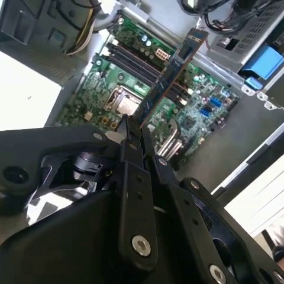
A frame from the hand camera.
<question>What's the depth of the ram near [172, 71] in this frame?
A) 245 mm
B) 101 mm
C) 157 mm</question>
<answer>C)</answer>
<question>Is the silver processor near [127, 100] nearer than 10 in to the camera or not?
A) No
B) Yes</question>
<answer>A)</answer>
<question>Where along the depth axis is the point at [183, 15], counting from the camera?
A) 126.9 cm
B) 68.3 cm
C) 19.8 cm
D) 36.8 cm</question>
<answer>D)</answer>
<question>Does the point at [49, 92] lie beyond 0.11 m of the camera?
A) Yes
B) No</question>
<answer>A)</answer>
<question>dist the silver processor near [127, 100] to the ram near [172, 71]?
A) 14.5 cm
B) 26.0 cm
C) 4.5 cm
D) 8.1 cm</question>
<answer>B)</answer>
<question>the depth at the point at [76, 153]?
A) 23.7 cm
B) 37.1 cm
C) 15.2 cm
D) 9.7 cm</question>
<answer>D)</answer>
